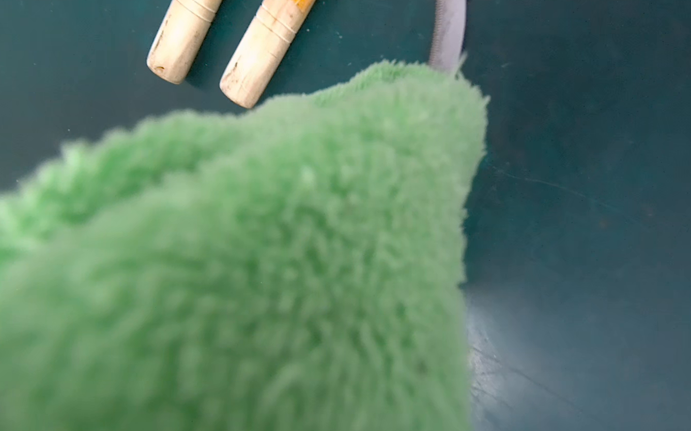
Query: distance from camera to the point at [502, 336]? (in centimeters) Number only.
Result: 19.9
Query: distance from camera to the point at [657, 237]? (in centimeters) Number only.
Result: 17.1
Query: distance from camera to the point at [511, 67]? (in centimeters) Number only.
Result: 18.2
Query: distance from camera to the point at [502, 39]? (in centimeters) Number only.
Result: 18.2
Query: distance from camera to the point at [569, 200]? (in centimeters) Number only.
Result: 18.1
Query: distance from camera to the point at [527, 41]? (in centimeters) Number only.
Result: 17.9
